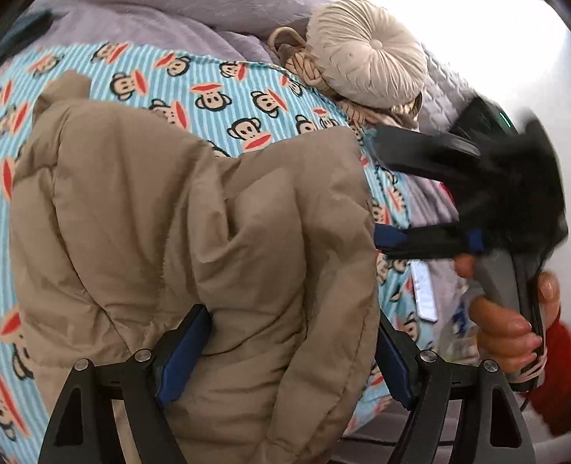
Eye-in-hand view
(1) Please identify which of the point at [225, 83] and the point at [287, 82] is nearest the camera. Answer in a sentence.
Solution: It looks like the point at [225, 83] is nearer.
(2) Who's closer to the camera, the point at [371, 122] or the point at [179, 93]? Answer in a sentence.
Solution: The closer one is the point at [179, 93].
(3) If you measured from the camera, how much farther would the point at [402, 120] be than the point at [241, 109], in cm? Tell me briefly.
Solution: Roughly 25.4 centimeters.
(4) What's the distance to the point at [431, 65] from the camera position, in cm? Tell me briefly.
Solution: 73.0 centimeters, roughly.
